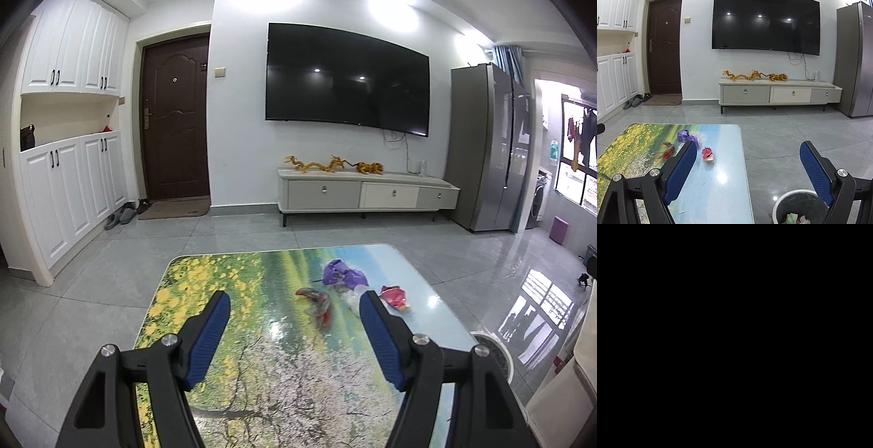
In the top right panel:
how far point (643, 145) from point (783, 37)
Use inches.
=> Just about 76.7 in.
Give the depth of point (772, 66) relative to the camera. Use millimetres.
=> It's roughly 1921 mm from the lens.
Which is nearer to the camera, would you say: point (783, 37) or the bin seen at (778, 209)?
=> The nearer one is the bin seen at (778, 209).
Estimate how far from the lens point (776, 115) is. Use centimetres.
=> Looks like 182.0 cm.
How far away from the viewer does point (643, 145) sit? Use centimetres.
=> I'd estimate 48.6 cm.
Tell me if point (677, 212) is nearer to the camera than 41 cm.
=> Yes.
